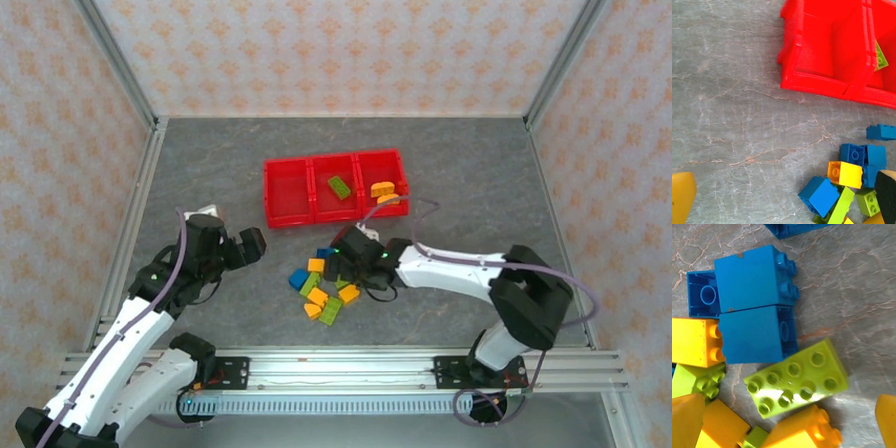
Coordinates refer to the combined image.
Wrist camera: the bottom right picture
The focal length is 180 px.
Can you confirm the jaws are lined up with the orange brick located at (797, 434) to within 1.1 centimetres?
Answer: no
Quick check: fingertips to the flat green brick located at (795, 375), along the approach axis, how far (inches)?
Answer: The flat green brick located at (795, 375) lies ahead of the gripper tips, along the gripper axis, by 0.8 inches.
